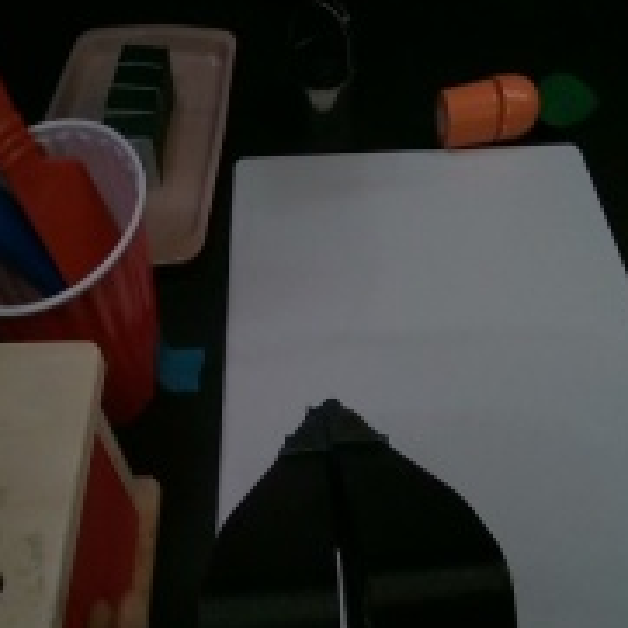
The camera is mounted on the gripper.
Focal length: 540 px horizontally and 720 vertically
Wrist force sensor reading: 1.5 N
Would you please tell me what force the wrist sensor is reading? The wrist force sensor reads 1.5 N.
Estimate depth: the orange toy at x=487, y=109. ~15.5 in
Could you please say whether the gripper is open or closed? It's closed.
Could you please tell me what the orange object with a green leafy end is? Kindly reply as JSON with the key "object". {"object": "toy carrot"}
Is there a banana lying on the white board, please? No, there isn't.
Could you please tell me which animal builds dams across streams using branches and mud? The beaver.
